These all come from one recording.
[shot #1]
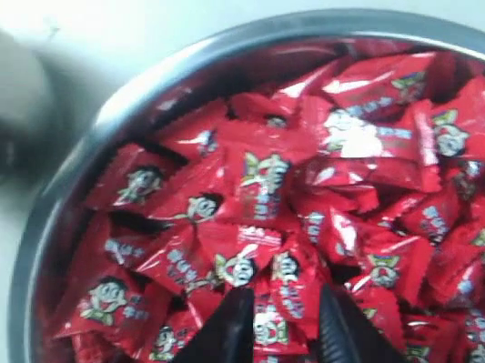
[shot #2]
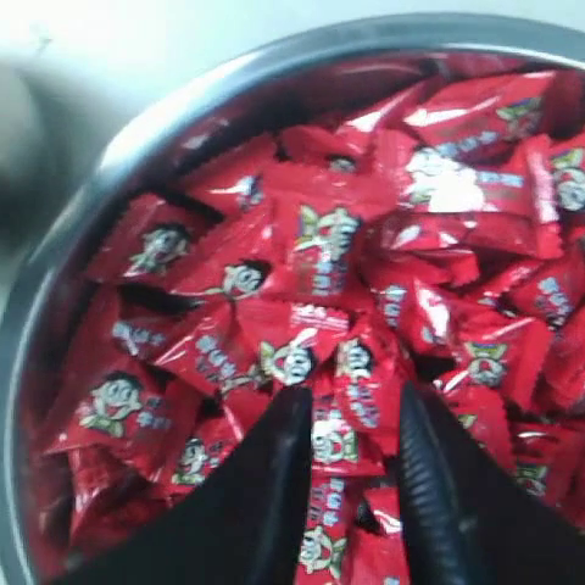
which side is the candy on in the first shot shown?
left
